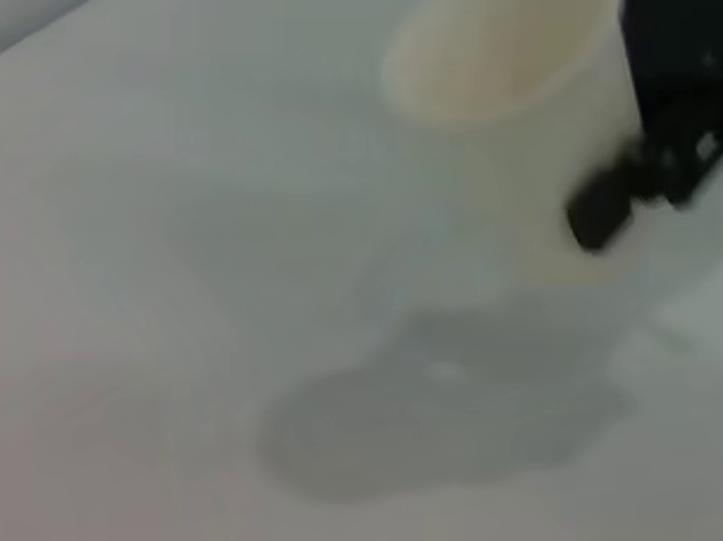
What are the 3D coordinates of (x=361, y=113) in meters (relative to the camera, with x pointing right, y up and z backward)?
(0.000, 0.080, -0.737)

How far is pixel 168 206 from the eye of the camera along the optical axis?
0.64 m

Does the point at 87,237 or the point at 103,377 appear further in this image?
the point at 87,237

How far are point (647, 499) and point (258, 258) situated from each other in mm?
204

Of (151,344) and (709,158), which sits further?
(151,344)

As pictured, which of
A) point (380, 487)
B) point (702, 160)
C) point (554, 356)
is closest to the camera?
point (702, 160)

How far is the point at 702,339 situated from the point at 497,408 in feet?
0.32

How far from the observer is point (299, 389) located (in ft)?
1.72

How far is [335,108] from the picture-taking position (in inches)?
29.21

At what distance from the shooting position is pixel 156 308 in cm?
56.9

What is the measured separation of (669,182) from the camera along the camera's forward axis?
40.3 cm

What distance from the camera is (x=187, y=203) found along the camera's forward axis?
0.65m

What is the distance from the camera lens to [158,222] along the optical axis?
2.062 feet

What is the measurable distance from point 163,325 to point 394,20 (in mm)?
357

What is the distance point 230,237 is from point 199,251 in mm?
17

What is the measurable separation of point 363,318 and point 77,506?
0.473 ft

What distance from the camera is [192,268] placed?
0.60 metres

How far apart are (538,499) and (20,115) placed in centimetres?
36.6

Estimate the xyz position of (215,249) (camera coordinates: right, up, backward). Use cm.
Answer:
(-6.1, 0.9, -61.1)

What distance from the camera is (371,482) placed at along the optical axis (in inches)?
18.82

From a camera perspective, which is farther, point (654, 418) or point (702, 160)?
point (654, 418)

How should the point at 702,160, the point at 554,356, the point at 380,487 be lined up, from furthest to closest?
the point at 554,356 → the point at 380,487 → the point at 702,160

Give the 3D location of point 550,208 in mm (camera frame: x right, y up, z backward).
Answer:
(53, 17, -404)
